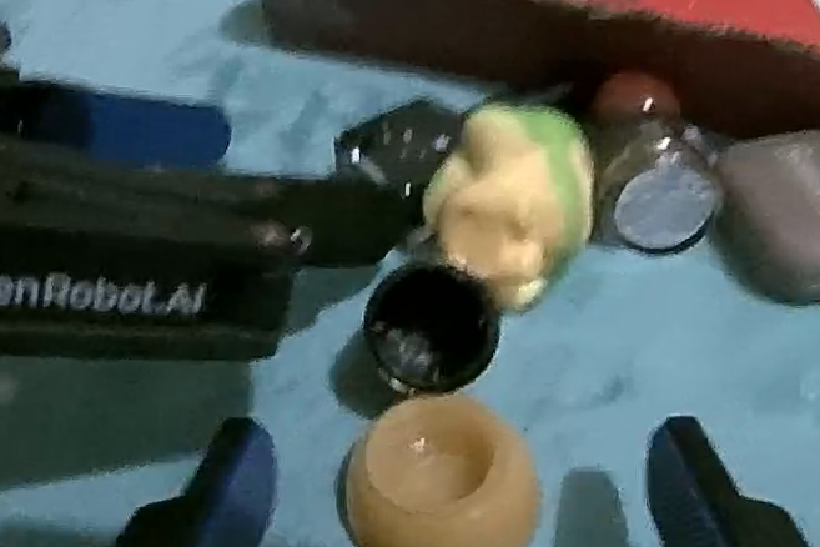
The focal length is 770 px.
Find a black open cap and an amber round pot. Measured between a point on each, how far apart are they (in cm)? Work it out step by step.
Black open cap: at (432, 332), depth ≈ 15.0 cm
Amber round pot: at (444, 513), depth ≈ 12.5 cm
Offset across the image ≈ 2.8 cm
Depth offset = 15.0 − 12.5 = 2.5 cm
Total distance = √(offset across the image² + depth offset²) = √(2.8² + 2.5²) = 3.8 cm
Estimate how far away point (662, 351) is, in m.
0.17
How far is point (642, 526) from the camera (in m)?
0.14
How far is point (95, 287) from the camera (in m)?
0.09
